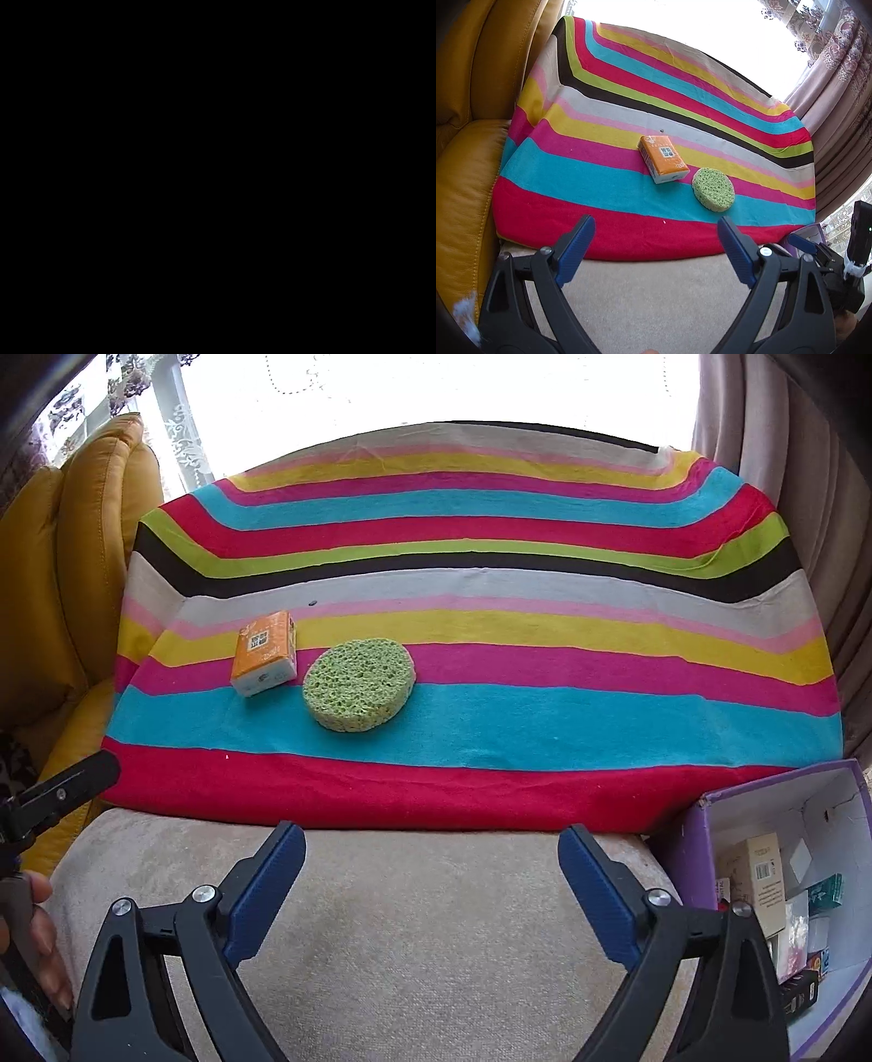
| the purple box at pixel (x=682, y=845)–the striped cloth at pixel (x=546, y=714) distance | 129 mm |
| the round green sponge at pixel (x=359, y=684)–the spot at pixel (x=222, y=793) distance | 121 mm |
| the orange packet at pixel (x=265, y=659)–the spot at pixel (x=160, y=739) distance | 140 mm |
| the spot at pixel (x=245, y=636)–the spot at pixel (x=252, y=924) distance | 256 mm |
